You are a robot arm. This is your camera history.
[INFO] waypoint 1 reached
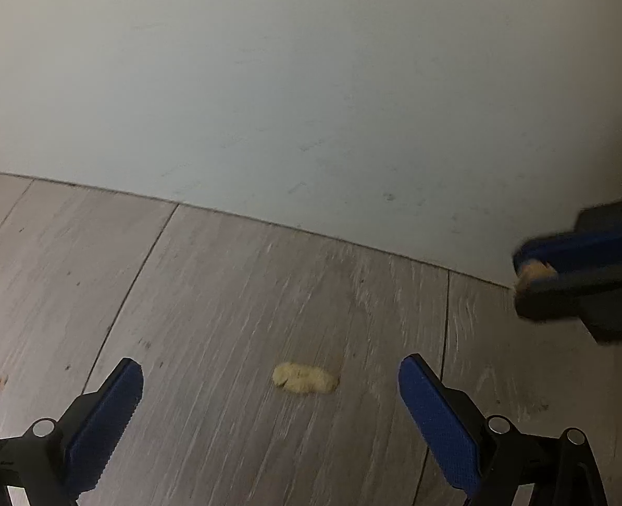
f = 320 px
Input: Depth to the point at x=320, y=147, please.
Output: Approximately 19.5 centimetres
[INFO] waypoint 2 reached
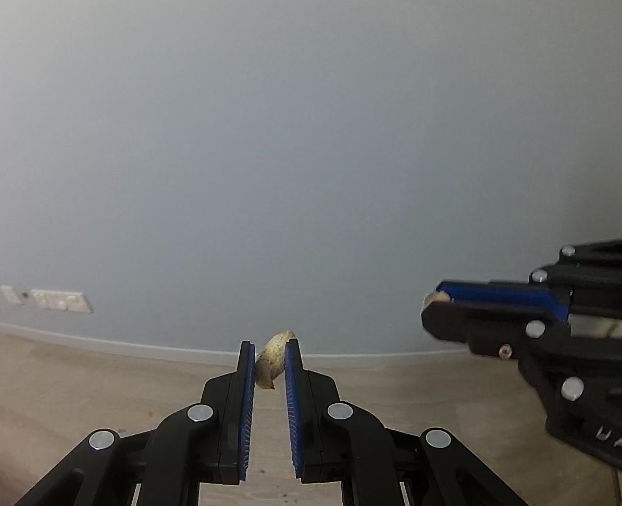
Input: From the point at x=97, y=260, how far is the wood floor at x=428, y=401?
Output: Approximately 111.3 centimetres
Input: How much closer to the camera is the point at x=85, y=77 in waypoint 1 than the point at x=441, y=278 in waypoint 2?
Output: 66.2 centimetres
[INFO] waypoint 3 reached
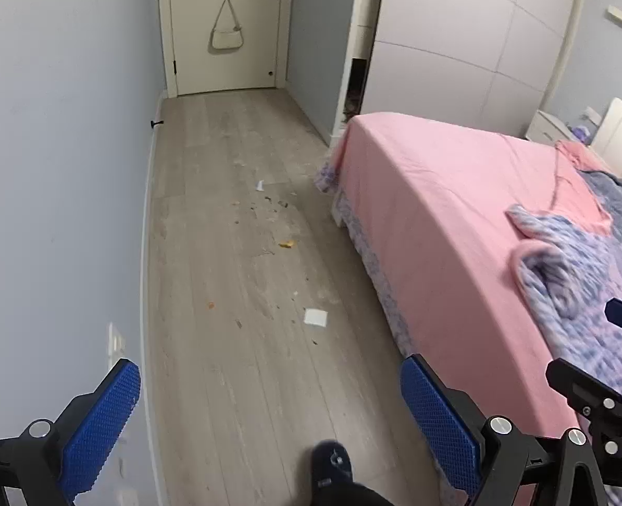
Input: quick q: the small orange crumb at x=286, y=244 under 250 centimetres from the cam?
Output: Yes
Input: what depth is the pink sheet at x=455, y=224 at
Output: Approximately 73.7 centimetres
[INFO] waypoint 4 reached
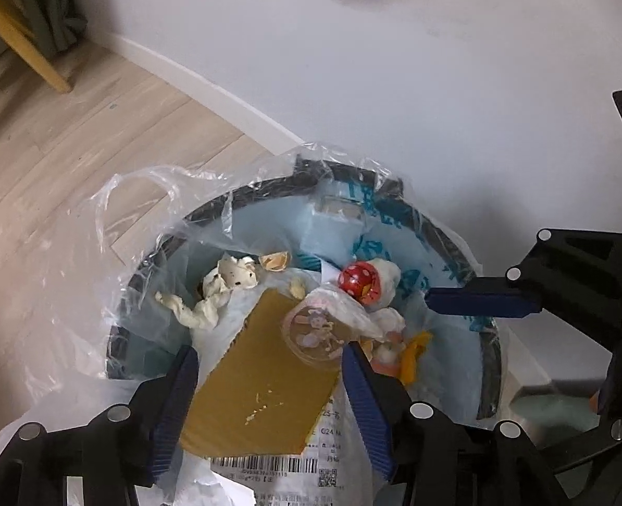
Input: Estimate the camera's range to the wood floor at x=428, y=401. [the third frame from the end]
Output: Approximately 94.6 centimetres
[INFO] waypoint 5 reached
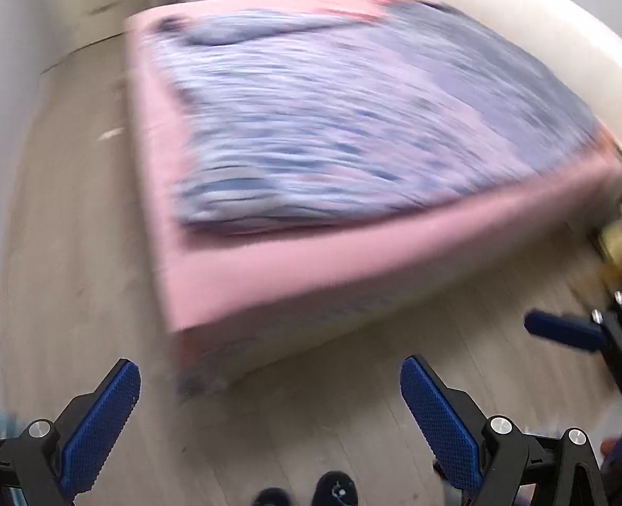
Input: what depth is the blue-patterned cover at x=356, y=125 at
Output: Approximately 65.7 centimetres
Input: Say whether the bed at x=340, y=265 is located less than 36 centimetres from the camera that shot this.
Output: No
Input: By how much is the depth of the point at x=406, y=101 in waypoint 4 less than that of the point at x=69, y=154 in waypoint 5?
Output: 88.3 centimetres
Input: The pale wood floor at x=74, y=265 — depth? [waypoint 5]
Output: Approximately 90.1 centimetres
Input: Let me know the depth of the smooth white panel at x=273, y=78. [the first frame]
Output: Approximately 16.2 centimetres
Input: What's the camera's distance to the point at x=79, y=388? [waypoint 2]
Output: Approximately 83.5 centimetres
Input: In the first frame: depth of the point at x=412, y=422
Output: Approximately 18.4 centimetres
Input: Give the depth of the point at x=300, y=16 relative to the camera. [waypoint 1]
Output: Approximately 12.8 centimetres
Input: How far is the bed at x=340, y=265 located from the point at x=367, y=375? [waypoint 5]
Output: Approximately 50.6 centimetres
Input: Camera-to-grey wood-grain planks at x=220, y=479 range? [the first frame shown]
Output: Approximately 15.5 centimetres
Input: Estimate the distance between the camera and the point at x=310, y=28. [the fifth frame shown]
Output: Approximately 101.5 centimetres
